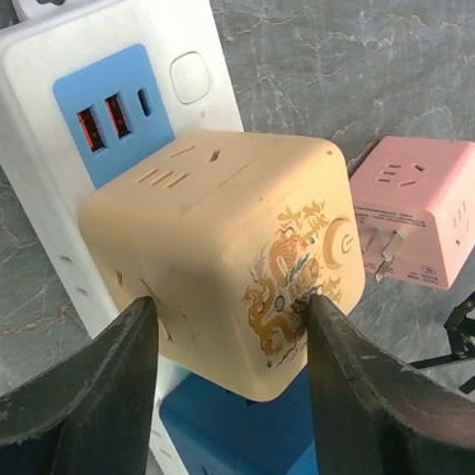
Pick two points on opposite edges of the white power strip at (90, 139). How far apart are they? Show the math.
Real span: about 7.8 cm
Endpoints: (11, 181), (226, 70)
Span in the image = sqrt((226 - 11)^2 + (181 - 70)^2) = 242 px
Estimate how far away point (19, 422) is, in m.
0.070
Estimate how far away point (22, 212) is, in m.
0.177
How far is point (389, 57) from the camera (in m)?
0.324
